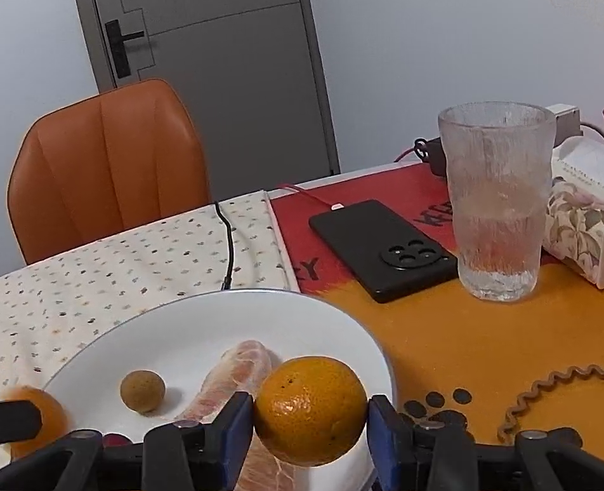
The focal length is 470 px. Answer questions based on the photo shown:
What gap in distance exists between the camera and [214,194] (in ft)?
6.574

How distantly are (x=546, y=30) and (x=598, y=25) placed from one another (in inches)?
4.62

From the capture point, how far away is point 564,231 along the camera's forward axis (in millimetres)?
314

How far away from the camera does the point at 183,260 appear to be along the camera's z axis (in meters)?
0.466

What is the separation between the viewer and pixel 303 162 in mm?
2055

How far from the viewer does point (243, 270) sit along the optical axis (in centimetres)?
41.7

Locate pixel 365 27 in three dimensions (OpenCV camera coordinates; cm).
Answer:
(18.9, -67.6, 134.6)

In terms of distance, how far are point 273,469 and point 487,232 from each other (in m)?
0.200

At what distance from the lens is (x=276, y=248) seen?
435 mm

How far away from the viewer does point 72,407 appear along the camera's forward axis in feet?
0.832

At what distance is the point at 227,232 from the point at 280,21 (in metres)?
1.575

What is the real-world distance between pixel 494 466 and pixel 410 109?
125.0 centimetres

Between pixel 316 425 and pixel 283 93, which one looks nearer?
pixel 316 425

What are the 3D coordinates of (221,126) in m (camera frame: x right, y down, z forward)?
(-0.333, -0.496, 1.899)

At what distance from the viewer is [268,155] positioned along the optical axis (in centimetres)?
200.3

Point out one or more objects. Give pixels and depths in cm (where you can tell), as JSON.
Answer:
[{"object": "ribbed glass", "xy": [497, 202]}, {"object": "black phone", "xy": [382, 246], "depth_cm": 39.2}, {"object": "white plate", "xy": [198, 316], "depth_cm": 30.6}]

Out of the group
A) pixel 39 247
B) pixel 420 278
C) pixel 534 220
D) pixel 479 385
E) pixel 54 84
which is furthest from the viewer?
pixel 54 84

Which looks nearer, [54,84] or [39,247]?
[39,247]
